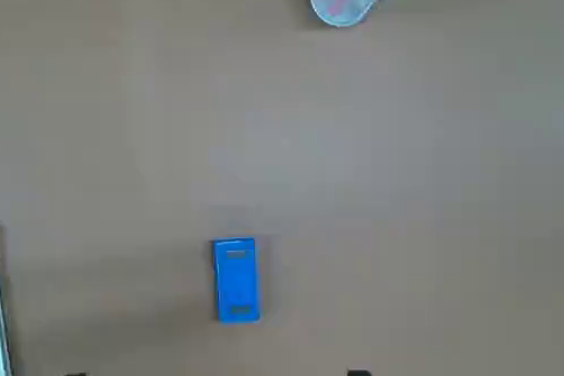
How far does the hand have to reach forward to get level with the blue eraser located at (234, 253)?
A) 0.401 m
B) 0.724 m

A

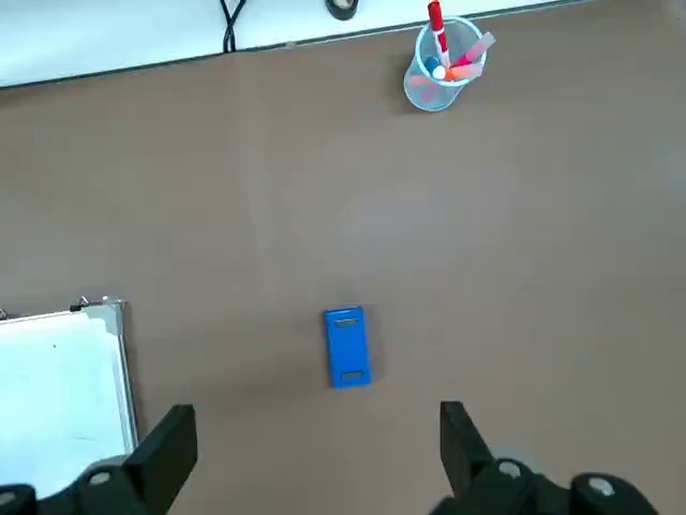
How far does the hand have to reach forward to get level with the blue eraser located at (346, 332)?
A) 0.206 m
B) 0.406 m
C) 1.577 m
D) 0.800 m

B

